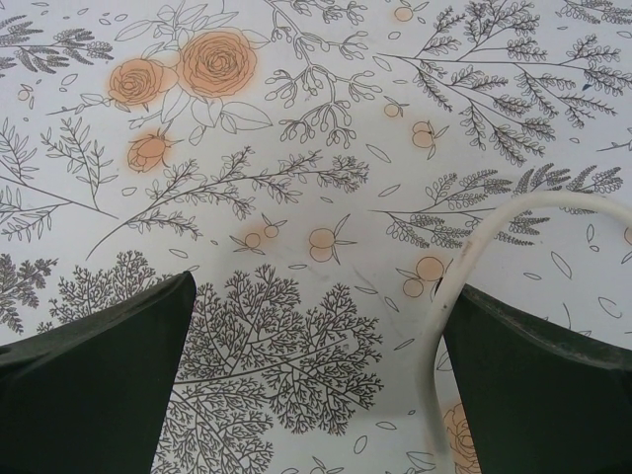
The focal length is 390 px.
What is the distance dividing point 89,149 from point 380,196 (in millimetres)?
140

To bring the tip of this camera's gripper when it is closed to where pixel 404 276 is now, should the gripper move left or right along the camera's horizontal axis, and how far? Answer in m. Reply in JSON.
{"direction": "right", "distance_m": 0.038}

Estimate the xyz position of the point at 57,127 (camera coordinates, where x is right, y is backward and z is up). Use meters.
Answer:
(-0.127, -0.187, 0.052)

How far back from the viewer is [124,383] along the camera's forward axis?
9.9cm

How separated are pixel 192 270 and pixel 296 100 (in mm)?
93

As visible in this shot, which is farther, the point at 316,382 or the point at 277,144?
the point at 277,144

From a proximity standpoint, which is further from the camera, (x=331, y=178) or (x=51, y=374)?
(x=331, y=178)

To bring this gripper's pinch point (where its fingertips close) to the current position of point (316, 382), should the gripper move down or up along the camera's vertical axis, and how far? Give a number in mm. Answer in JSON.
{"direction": "down", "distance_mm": 40}

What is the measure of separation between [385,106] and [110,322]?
14.8cm

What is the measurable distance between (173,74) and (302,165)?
82mm

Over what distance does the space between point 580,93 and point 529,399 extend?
0.16 meters

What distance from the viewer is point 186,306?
143mm

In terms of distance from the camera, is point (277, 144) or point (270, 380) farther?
point (277, 144)

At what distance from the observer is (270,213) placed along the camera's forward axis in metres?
0.17

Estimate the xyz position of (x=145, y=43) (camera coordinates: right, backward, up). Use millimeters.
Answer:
(-88, -197, 98)

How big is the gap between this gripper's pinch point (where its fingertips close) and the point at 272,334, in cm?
3.1

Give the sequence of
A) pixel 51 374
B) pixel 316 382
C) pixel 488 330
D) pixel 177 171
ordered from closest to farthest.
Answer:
pixel 51 374 → pixel 488 330 → pixel 316 382 → pixel 177 171

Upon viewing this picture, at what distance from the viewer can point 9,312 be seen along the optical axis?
0.17m

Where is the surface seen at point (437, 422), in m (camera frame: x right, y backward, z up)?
(0.047, -0.152, -0.073)

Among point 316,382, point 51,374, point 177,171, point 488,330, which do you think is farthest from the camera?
point 177,171

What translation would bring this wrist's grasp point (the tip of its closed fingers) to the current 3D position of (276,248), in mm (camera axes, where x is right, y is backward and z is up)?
(-16, -21, 13)

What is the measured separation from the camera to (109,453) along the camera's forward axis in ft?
0.30

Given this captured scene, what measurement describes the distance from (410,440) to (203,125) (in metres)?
0.16

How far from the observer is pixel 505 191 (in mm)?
173

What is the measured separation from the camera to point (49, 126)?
0.19 m

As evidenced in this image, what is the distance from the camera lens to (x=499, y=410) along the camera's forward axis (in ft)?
0.32

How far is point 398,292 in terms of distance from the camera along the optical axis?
0.16m
